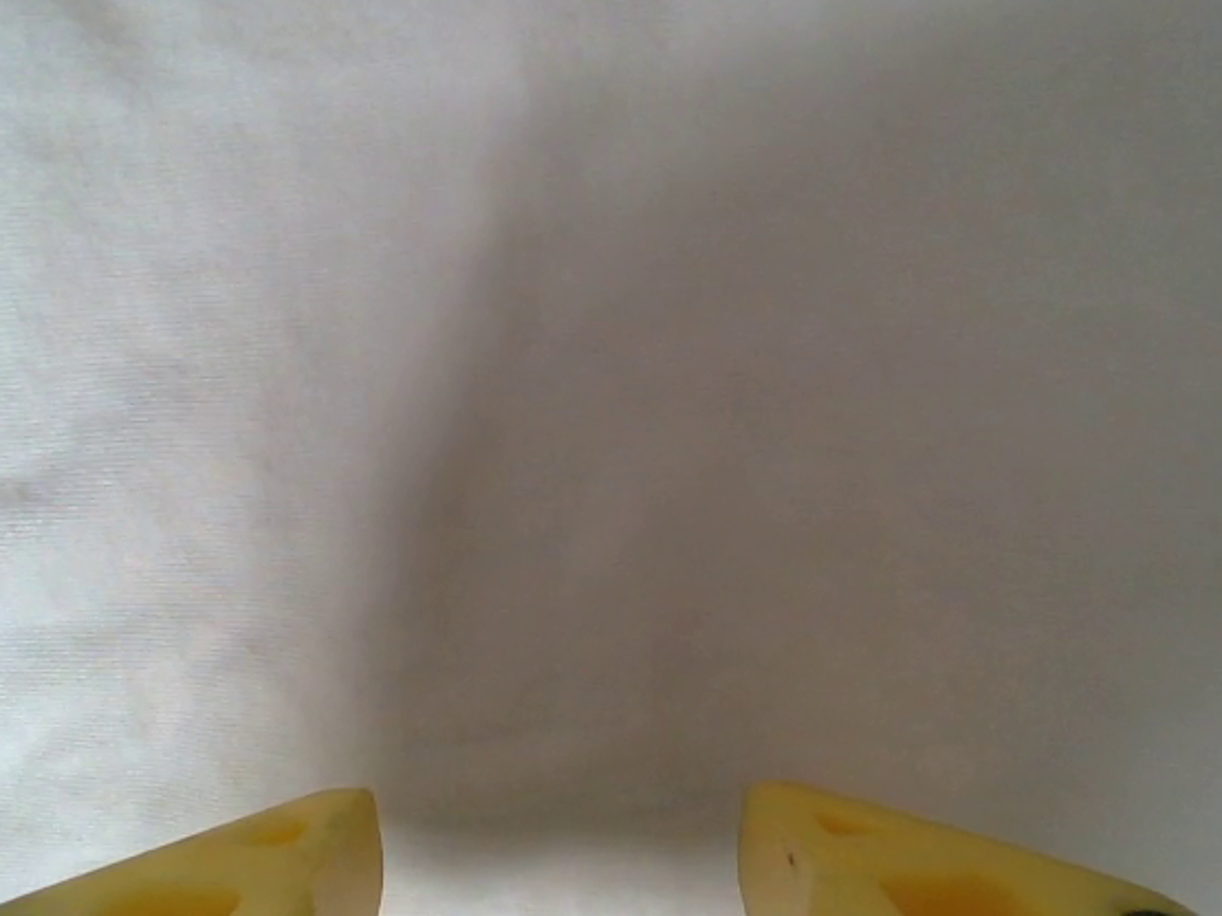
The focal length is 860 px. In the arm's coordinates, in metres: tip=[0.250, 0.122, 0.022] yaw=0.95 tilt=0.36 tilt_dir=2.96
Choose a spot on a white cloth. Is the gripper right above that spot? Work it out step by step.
White cloth: pixel (560, 404)
Spot straight below the gripper: (575, 777)
Error right in the image: about -0.001 m
Error up in the image: about 0.045 m
Image right, in the arm's axes = (cos(yaw), sin(yaw)) = (cos(0.95), sin(0.95)) = (0.582, 0.813)
Image up, in the arm's axes = (-sin(yaw), cos(yaw)) = (-0.813, 0.582)
Move = error right * image right + error up * image up = -0.001 * (0.582, 0.813) + 0.045 * (-0.813, 0.582) = (-0.037, 0.025) m
New position = tip + move = (0.250, 0.122) + (-0.037, 0.025) = (0.213, 0.147) m
Length of the move = sqrt((-0.037)^2 + 0.025^2) = 0.045 m
Lined up (within 0.02 m)? 0.045 >= 0.02, so no
